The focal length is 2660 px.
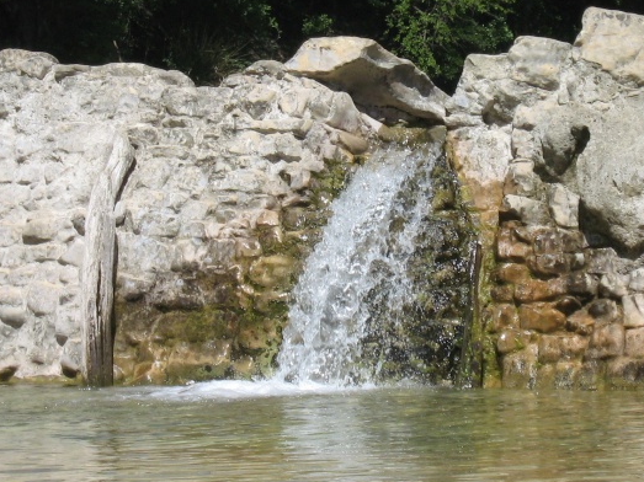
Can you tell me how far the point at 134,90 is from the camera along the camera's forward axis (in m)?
20.2

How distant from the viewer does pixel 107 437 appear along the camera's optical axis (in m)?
12.3

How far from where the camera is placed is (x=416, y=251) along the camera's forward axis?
18684 mm

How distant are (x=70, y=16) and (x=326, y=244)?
14.2 meters

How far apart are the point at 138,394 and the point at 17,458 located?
546 cm

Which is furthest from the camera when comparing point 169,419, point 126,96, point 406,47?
point 406,47

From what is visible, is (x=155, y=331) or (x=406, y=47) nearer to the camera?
(x=155, y=331)

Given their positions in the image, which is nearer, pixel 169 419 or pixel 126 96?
pixel 169 419

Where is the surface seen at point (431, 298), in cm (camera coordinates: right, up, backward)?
(75, -39, -1814)

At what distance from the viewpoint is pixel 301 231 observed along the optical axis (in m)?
19.0

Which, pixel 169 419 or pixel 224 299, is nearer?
pixel 169 419

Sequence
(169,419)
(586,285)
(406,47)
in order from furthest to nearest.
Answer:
1. (406,47)
2. (586,285)
3. (169,419)

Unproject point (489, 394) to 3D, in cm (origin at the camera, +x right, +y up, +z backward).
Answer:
(101, -92, -1598)

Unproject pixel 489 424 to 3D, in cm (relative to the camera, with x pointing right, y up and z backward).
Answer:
(80, -88, -1269)

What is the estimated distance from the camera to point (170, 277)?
61.5ft

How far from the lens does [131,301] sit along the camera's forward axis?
1878cm

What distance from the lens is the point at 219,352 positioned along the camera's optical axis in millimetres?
18169

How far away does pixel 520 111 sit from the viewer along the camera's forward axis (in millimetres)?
19007

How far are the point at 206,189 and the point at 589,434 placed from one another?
7.90 meters

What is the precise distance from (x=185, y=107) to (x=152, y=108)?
0.26 m

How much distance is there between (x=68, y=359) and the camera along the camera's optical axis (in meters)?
18.6

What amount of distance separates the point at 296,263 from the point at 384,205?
3.36 feet

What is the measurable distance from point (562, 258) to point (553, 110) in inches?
54.8
